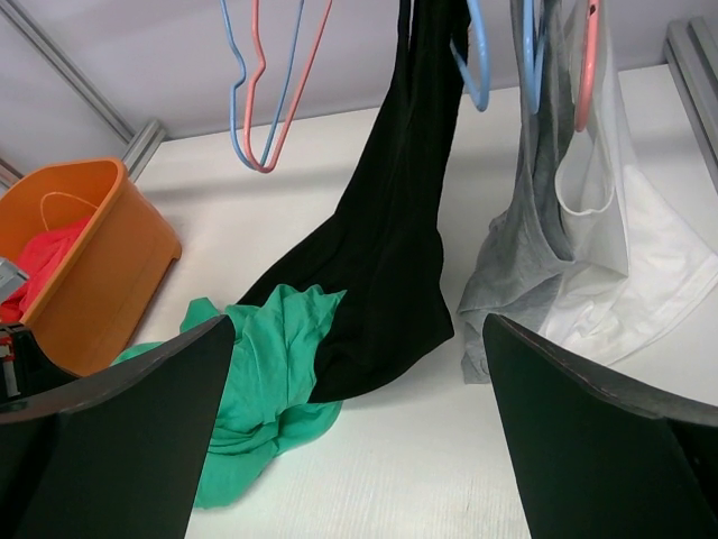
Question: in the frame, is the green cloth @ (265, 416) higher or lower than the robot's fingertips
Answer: lower

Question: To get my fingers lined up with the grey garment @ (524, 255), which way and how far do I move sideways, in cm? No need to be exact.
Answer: 14 centimetres right

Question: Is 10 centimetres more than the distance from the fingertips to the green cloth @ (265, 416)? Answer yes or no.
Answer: no

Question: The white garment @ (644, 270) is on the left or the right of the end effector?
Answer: right

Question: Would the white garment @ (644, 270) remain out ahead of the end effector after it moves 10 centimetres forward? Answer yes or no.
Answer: yes

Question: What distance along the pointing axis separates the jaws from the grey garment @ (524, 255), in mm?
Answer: ~166 millimetres

